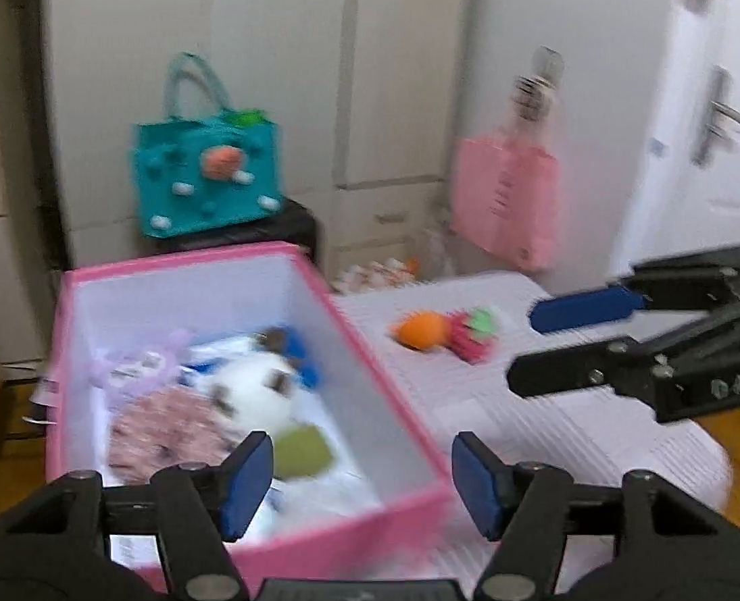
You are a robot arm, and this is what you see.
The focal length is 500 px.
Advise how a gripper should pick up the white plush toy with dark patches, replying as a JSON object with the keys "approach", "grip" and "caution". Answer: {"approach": "from above, through the open top", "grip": "gentle squeeze around the soft body", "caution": "avoid catching the neighbouring items or hitting the side walls"}
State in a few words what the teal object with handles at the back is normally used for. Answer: Carrying personal items
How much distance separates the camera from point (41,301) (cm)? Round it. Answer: 119cm
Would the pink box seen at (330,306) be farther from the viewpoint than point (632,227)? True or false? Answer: false
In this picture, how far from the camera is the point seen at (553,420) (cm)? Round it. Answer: 45cm
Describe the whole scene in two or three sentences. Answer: An open pink-edged box holding soft, plush-looking items sits on a pale, textured surface, with a small orange item and a pinkish-red one with a green top beside it. Behind it are pale cabinets, a teal bag with decorations and a pink bag hanging up, with a white door at the right. Dark gripper jaws with blue pads reach in from the bottom and right of the slightly blurry view.
